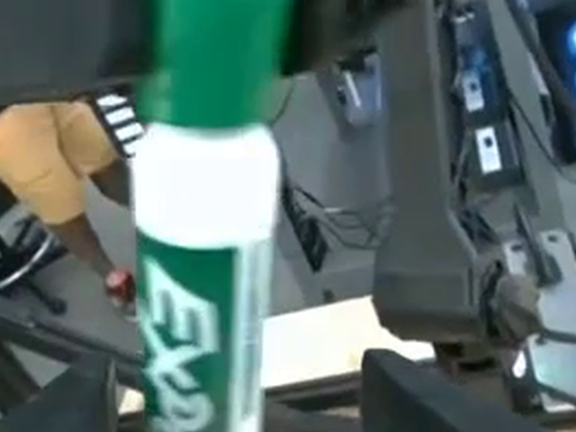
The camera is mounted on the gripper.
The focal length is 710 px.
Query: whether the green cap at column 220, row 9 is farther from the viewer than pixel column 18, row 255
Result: No.
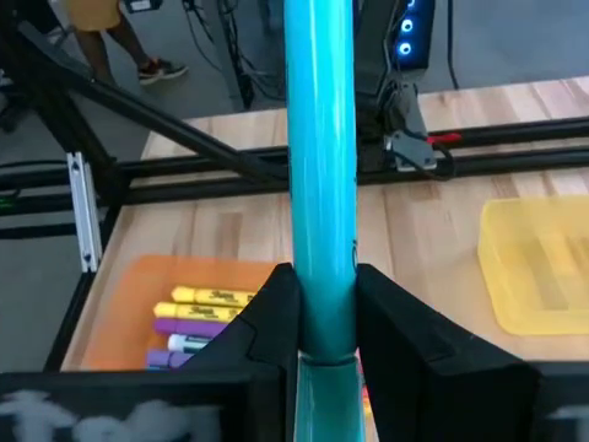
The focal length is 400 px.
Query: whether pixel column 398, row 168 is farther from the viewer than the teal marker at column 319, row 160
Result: Yes.
